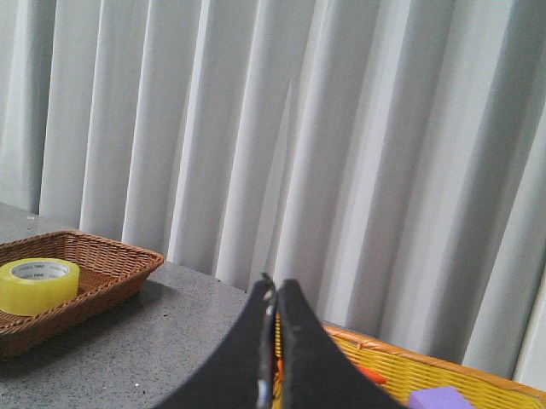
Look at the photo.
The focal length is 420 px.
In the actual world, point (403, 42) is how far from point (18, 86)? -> 937 millimetres.
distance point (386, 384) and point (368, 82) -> 498 millimetres.
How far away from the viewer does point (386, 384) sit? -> 567 millimetres.
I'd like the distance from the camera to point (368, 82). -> 757 millimetres.
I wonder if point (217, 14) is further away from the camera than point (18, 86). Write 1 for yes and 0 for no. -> 0
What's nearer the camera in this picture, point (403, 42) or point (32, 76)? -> Point (403, 42).
